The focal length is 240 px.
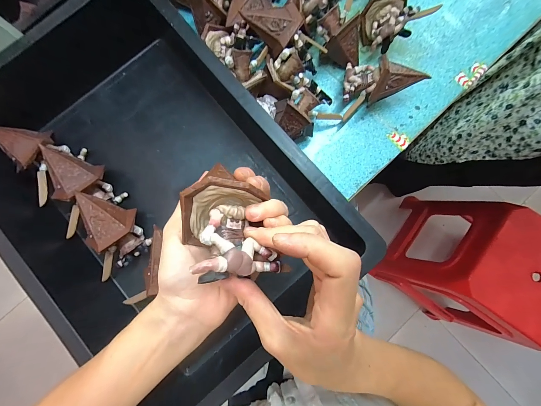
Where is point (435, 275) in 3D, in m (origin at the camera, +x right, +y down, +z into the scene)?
(0.498, 0.218, 0.717)

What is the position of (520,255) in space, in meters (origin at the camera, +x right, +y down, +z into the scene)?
(0.636, 0.132, 0.603)

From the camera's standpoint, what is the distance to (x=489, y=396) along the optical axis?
94.6cm

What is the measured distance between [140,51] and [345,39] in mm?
302

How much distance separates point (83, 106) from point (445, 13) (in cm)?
57.0

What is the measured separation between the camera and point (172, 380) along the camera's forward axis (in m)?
0.307

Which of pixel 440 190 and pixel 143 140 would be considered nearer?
pixel 143 140

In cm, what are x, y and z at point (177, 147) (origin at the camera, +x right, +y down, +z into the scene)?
(-13.6, -8.0, 34.6)

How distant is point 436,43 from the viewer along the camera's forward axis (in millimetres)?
366

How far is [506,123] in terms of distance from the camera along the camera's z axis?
12.60 inches

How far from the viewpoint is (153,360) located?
17.5cm

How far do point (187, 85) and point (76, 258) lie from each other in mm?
311

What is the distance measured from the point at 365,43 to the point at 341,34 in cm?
7.5

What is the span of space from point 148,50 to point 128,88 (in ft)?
0.219

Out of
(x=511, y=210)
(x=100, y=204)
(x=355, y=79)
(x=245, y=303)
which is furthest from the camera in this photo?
(x=511, y=210)

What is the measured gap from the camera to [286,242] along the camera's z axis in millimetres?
131

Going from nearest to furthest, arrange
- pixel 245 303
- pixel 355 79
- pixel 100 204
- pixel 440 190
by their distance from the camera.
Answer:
pixel 245 303 < pixel 100 204 < pixel 355 79 < pixel 440 190

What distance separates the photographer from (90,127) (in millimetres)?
346

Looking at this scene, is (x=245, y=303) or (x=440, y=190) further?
(x=440, y=190)

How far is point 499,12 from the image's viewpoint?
1.202ft

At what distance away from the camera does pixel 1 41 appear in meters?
0.264

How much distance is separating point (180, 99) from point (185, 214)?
262 mm

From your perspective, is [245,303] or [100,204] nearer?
[245,303]
